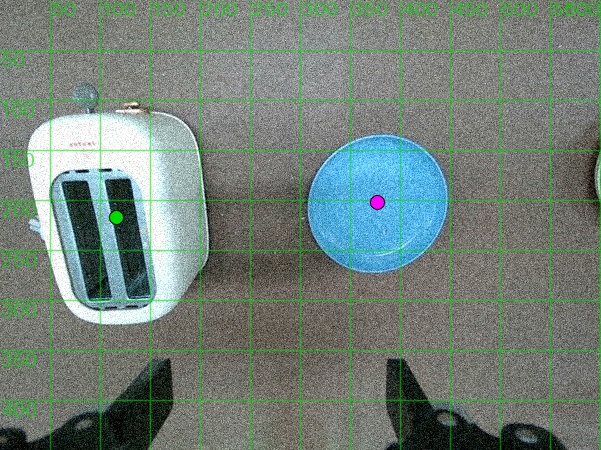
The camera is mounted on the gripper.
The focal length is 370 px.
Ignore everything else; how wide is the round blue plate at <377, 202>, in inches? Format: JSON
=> {"result_in": 7.8}
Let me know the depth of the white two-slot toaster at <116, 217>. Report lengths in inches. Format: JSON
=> {"result_in": 14.6}
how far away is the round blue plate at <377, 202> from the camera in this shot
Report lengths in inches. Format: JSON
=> {"result_in": 20.8}
